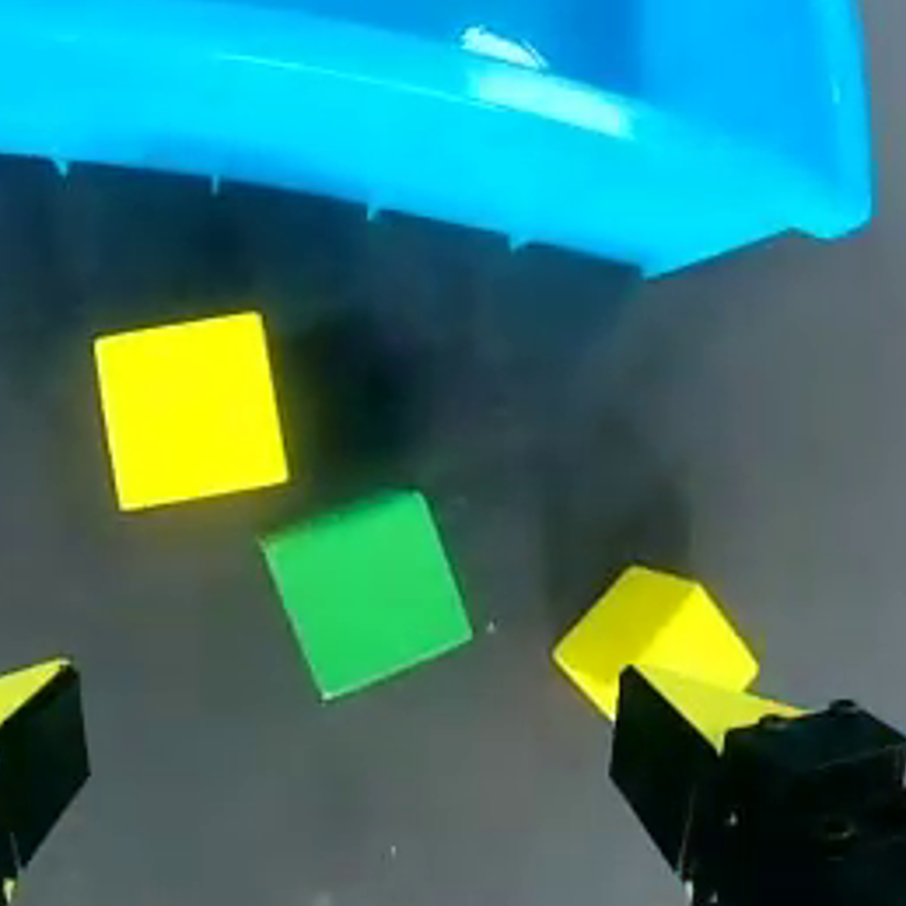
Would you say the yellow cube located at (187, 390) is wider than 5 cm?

No.

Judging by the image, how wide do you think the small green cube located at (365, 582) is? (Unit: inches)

I'd estimate 1.1 in.

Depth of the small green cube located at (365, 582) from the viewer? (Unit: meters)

Somewhere near 0.126 m.

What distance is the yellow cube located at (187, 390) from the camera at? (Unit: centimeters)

Somewhere near 12.2 cm.

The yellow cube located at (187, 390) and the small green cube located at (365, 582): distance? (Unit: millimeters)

About 45 mm apart.

